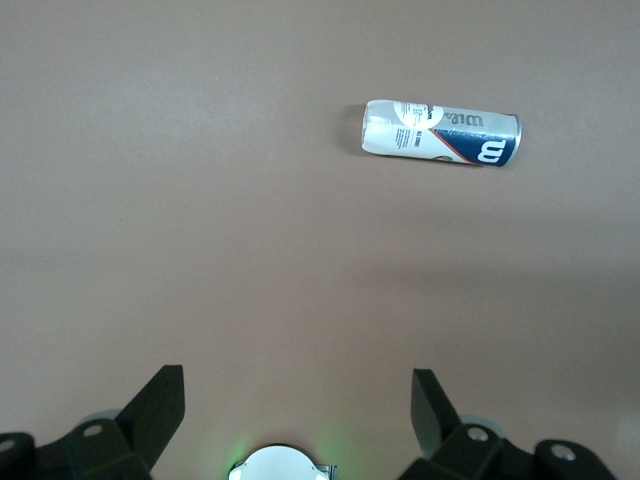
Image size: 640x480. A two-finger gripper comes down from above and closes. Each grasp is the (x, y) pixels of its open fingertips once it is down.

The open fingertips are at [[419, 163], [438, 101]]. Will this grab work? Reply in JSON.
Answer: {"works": true}

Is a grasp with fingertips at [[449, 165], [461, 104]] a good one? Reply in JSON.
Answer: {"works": true}

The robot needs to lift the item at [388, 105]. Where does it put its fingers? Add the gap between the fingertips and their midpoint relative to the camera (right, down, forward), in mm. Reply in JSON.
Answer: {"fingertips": [[433, 165], [443, 101]], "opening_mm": 90, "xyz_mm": [165, -159, 555]}

